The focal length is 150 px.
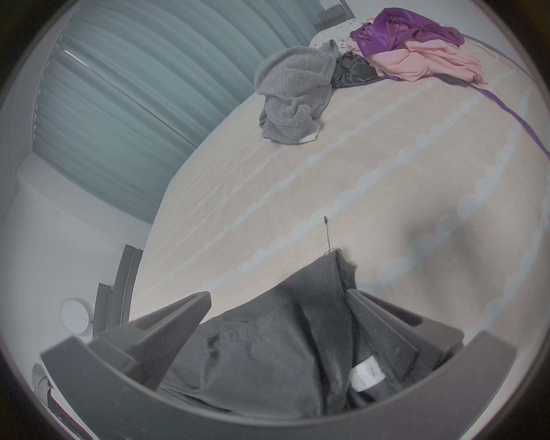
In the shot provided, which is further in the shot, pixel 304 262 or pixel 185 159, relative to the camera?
pixel 185 159

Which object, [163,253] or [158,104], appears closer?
[163,253]

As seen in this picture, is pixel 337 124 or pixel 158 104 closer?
pixel 337 124

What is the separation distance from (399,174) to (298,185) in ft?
0.369

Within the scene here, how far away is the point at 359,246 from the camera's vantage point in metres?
0.111

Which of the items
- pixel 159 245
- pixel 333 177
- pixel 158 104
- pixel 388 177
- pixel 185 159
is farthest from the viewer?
pixel 185 159

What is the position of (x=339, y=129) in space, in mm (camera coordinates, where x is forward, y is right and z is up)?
(180, 92, 128)

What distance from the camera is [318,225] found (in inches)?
5.61

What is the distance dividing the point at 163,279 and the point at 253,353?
37.0cm

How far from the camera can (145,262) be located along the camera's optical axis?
58.7cm

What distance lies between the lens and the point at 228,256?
0.203 metres

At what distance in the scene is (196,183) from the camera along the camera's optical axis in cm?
47.9

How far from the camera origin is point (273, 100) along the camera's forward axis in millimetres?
200

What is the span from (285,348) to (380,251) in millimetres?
107

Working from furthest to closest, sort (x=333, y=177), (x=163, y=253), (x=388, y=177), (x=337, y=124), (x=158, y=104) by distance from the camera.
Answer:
(x=158, y=104) > (x=163, y=253) > (x=337, y=124) > (x=333, y=177) > (x=388, y=177)

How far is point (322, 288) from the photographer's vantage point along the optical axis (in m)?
0.103

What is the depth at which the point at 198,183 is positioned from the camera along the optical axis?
463mm

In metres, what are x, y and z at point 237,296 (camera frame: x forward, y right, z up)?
(0.164, -0.045, -0.091)

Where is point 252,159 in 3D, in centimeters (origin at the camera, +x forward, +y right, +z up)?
(28.8, -4.5, 12.4)

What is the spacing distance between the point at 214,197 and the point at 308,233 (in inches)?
10.01

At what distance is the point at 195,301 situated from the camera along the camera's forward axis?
71mm

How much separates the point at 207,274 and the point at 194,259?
65mm

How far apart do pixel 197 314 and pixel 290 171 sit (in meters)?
0.191
